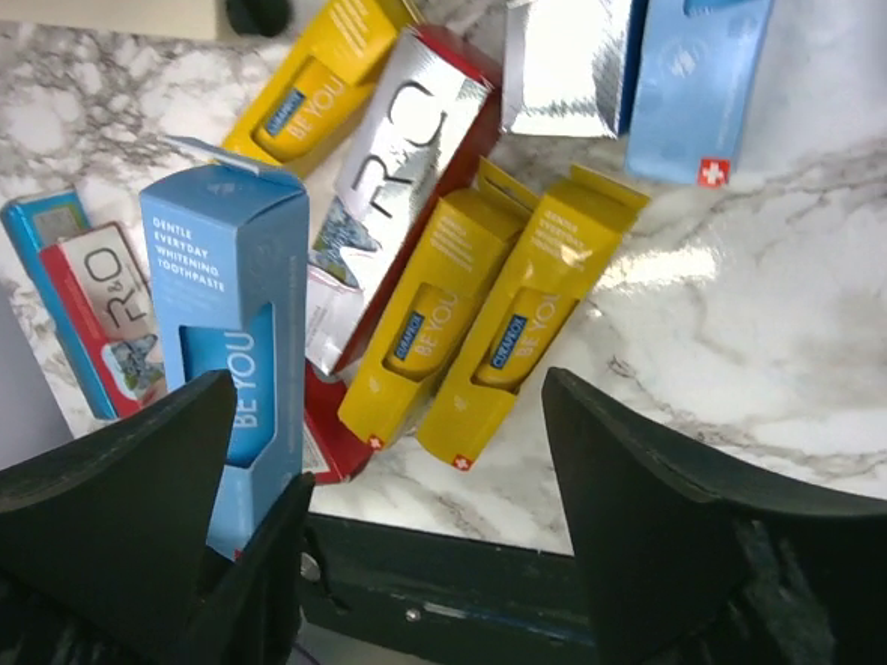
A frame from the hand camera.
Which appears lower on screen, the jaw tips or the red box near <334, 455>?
the red box near <334, 455>
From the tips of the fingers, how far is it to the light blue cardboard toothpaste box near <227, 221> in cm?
6.1
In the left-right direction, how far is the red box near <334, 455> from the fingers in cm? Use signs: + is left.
4.0
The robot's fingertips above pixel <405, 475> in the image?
yes
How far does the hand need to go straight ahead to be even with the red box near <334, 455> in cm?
8.7
